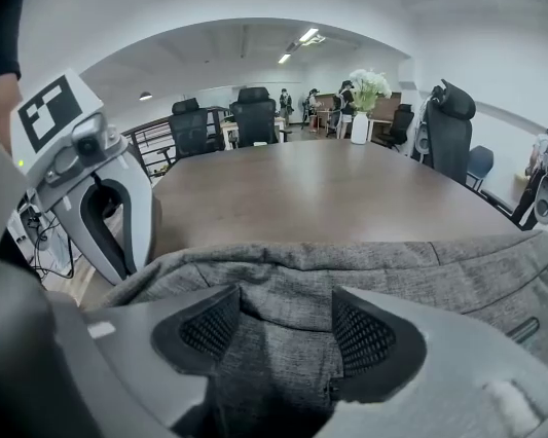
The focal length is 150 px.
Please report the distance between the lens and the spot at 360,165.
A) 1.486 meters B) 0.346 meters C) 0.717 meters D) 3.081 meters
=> B
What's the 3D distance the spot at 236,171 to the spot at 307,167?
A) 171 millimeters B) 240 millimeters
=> A
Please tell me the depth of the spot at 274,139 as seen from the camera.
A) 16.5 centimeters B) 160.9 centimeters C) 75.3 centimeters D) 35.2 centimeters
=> B
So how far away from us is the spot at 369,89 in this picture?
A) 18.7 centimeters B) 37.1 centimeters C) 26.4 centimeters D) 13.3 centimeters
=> B
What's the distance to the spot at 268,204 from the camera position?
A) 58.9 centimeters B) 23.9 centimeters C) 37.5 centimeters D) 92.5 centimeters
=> B
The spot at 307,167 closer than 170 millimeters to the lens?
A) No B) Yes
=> A
